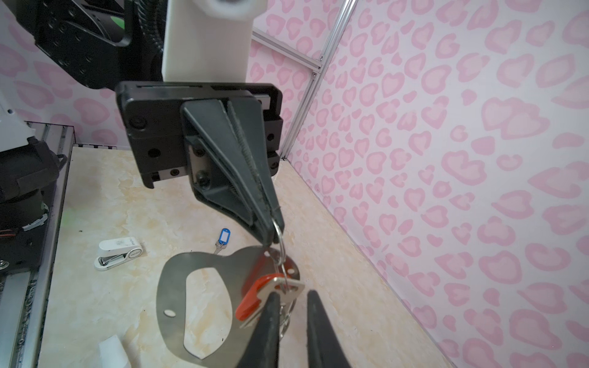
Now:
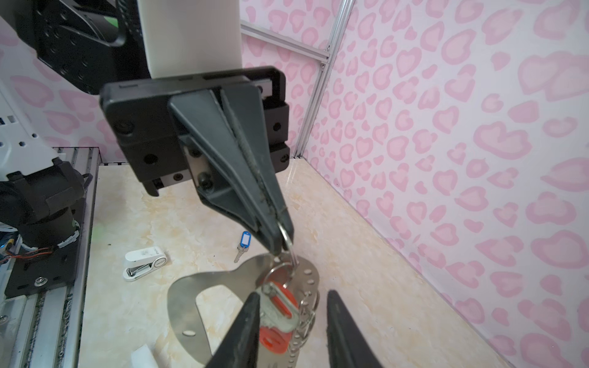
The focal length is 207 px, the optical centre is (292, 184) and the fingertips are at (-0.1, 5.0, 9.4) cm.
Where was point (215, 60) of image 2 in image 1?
[223, 73]
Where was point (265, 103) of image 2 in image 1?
[264, 116]
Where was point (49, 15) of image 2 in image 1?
[55, 8]
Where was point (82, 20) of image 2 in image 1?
[90, 20]
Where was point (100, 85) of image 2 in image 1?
[102, 79]
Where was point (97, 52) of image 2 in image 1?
[101, 50]
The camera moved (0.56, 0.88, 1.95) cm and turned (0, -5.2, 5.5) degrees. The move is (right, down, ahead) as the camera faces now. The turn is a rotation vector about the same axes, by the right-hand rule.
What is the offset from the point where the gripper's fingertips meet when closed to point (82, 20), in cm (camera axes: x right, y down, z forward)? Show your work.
In image 1: (90, 20)
Lens distortion: small
With the camera's turn undone = (90, 20) rotated by (0, 5.2, -5.5) degrees = (111, 51)
Shift in y = 51 - 20 = 31 px
Pixels from centre = 51 - 184 = -133 px
Depth = (focal length * move down - pixels from centre * move ahead) / shift = (207 * 0.88 - (-133) * 1.95) / 31 = (182.16 - (-259.35)) / 31 = 441.51 / 31 = 14.2 cm
Right of the camera ~ -14.5 cm
Down from the camera ~ -10.6 cm
From the fingertips = (right, down, depth) - fingertips = (-14.5, -10.6, 14.2) - (-0.1, 5.0, 9.4) = (-14.4, -15.6, 4.8) cm
Between the fingers? no
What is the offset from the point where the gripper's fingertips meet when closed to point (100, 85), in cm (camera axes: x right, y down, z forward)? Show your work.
In image 1: (102, 79)
Lens distortion: small
With the camera's turn undone = (102, 79) rotated by (0, 5.2, -5.5) degrees = (126, 103)
Shift in x = 126 - 100 = 26 px
Pixels from centre = 126 - 292 = -166 px
Depth = (focal length * move right - pixels from centre * move ahead) / shift = (207 * 0.56 - (-166) * 1.95) / 26 = (115.92 - (-323.7)) / 26 = 439.62 / 26 = 16.9 cm
Right of the camera ~ -15.8 cm
Down from the camera ~ -7.6 cm
From the fingertips = (right, down, depth) - fingertips = (-15.8, -7.6, 16.9) - (-0.1, 5.0, 9.4) = (-15.7, -12.6, 7.5) cm
Between the fingers? no
